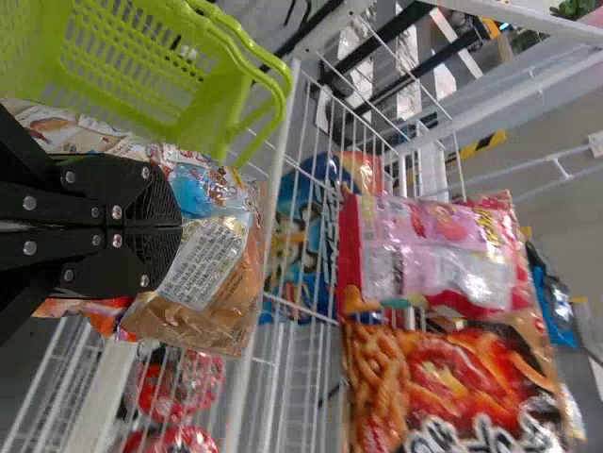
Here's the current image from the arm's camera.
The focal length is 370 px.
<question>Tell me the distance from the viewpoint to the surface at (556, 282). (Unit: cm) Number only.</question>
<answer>151.6</answer>
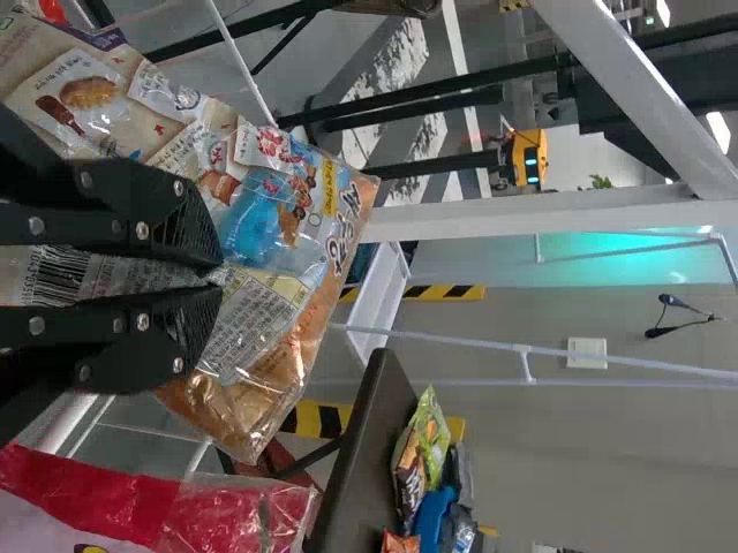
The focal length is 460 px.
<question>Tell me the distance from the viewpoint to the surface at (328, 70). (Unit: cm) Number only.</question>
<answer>233.1</answer>
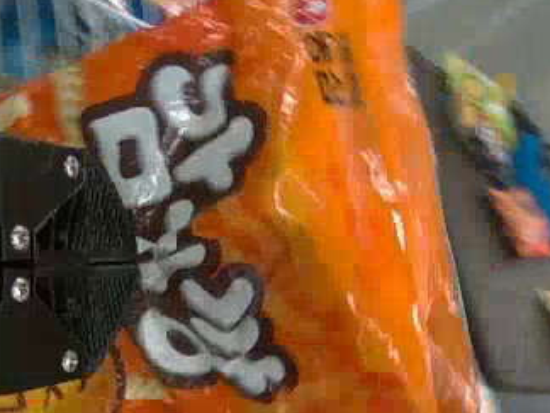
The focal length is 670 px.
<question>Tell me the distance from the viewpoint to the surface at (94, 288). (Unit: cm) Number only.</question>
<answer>16.4</answer>
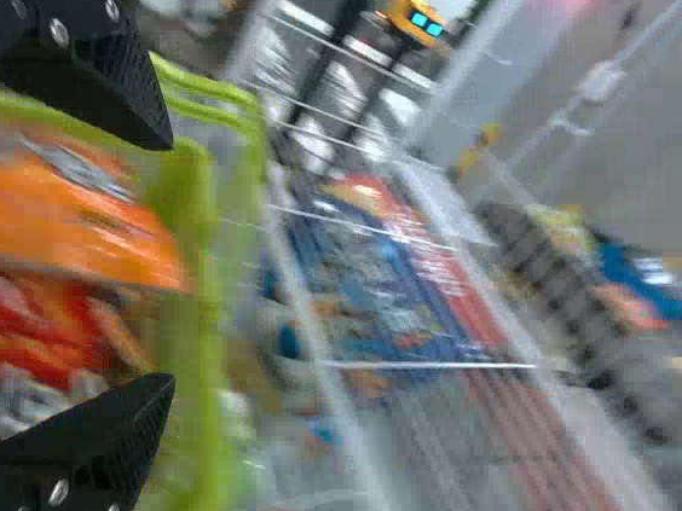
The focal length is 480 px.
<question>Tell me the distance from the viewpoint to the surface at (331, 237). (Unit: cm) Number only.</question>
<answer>55.1</answer>
